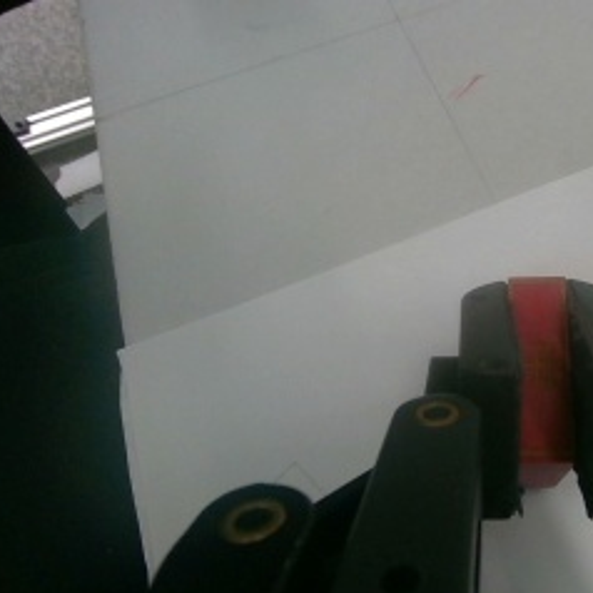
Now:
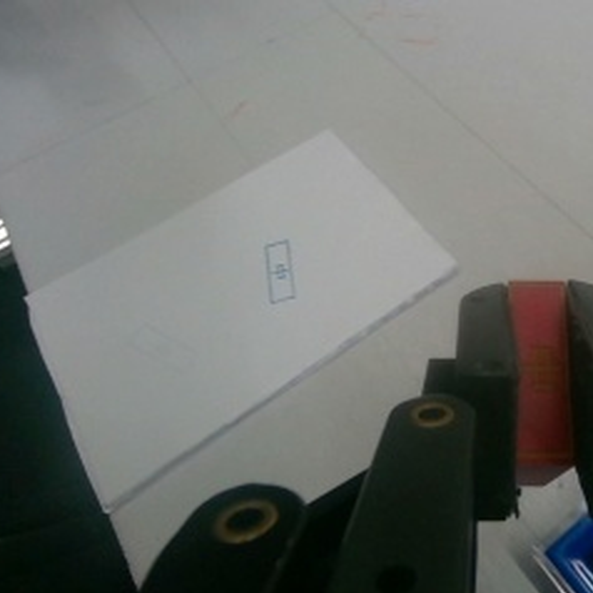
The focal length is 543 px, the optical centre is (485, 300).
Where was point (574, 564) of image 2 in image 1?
out of view
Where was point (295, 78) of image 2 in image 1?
[562, 49]
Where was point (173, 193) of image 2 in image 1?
[359, 212]
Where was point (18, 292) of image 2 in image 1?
[110, 331]
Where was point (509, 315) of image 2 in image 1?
on the gripper
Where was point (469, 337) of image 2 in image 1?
on the gripper
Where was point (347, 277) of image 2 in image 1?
out of view
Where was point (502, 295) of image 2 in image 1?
on the gripper
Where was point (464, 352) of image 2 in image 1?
on the gripper
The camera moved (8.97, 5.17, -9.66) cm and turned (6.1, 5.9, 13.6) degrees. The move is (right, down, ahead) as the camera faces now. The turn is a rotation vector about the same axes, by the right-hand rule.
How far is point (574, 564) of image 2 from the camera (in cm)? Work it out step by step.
Same point in image 1: out of view, so can't triangulate
Estimated depth ≈ 14.7 cm
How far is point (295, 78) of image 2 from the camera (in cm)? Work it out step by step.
Same point in image 1: (562, 49)
Lens distortion: small
Corrected for the turn = (562, 49) rotated by (-6.1, -5.9, -13.6) degrees = (452, 113)
Disparity in x = 452 - 295 = 157 px
Pixels from centre = 452 - 485 = -33 px
Depth = (focal length × move right - pixels from centre × move ahead) / disparity = (543 × 8.97 - (-33) × (-9.66)) / 157 = (4870.71 - 318.78) / 157 = 4551.93 / 157 = 29.0 cm
